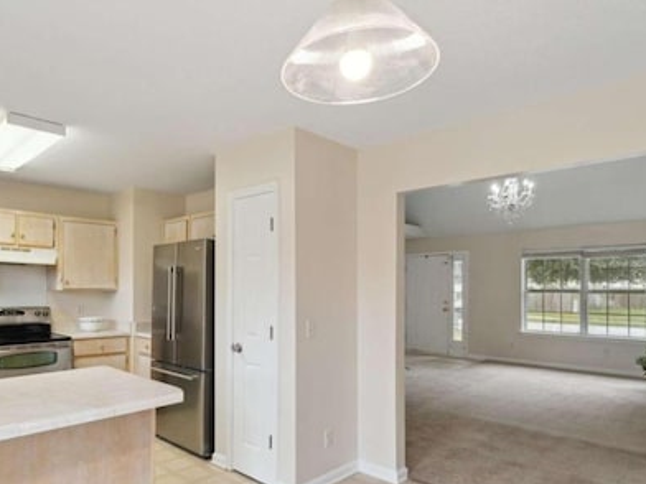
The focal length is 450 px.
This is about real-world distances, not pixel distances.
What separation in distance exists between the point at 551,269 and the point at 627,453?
4.75m

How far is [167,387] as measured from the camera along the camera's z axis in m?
2.08

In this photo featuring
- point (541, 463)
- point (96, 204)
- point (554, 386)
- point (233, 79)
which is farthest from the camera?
point (554, 386)

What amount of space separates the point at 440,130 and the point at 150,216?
3.15 metres

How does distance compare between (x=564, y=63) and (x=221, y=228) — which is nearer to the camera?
(x=564, y=63)

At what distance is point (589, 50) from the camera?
2295 mm

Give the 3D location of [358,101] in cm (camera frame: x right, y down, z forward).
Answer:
(10, -43, 146)

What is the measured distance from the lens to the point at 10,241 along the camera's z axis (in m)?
3.93

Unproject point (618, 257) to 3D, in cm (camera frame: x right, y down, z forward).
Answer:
(461, 29, 792)

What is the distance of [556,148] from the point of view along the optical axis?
9.23 feet

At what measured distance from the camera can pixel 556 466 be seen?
3708 millimetres

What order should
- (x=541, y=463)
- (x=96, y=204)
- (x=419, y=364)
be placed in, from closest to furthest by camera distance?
(x=541, y=463) < (x=96, y=204) < (x=419, y=364)

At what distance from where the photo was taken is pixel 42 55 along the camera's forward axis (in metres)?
2.02

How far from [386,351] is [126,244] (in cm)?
304

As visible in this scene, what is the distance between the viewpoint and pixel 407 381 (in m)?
6.82

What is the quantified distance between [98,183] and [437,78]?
3546mm

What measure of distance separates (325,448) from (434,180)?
79.2 inches

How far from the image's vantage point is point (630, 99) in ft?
8.59

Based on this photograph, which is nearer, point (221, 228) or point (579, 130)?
point (579, 130)

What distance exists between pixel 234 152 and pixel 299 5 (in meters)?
1.79

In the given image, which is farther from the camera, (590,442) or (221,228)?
(590,442)

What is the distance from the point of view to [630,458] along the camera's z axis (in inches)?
157

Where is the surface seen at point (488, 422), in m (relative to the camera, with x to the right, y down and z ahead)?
(1.68, 1.88, 4.85)
